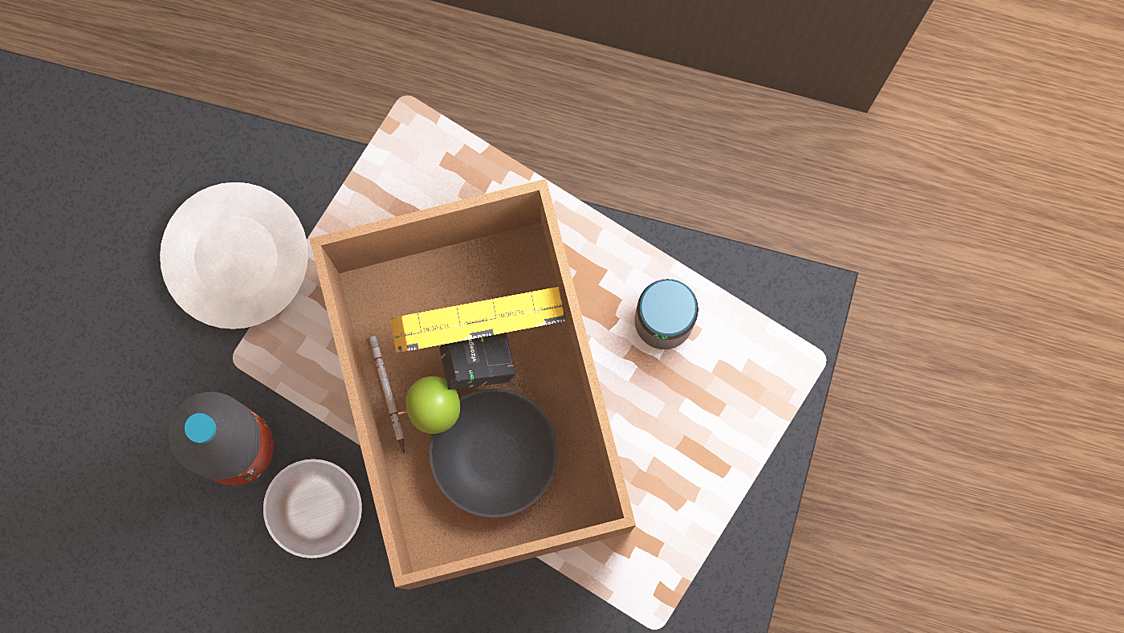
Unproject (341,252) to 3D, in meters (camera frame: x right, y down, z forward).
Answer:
(-0.241, -0.070, 2.747)

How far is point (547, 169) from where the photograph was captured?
361.3 centimetres

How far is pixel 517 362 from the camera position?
9.418ft

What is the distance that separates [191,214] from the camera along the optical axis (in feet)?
9.45

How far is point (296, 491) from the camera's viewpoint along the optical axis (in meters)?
2.85

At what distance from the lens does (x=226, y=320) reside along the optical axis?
2.86 metres

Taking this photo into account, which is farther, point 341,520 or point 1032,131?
point 1032,131

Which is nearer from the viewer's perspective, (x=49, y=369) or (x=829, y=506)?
(x=49, y=369)

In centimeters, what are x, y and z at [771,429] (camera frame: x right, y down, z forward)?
(23.8, 12.9, 286.4)

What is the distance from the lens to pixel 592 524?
2.85 metres

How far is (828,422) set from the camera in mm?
3568

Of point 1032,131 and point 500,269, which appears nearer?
point 500,269

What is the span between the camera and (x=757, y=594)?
9.323ft

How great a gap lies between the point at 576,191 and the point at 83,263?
0.93 meters

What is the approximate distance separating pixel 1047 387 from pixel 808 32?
0.68 m

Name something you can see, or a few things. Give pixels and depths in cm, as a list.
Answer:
- bottle (222, 439): 258.8 cm
- pen (387, 391): 285.8 cm

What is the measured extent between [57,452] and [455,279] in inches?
19.46

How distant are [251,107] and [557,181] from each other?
45.5 centimetres
